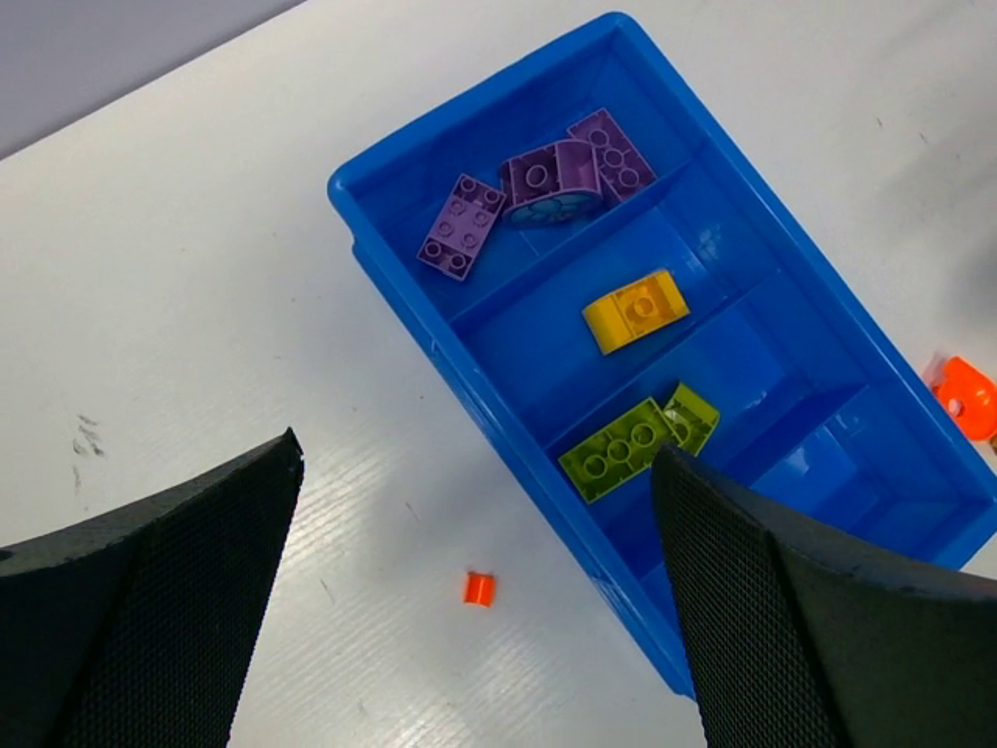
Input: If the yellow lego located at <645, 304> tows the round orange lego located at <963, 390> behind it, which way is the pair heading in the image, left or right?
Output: Left
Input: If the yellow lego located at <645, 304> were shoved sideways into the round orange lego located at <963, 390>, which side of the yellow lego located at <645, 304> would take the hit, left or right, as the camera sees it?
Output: Right
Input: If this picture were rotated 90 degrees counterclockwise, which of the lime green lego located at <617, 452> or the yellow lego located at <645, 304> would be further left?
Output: The yellow lego
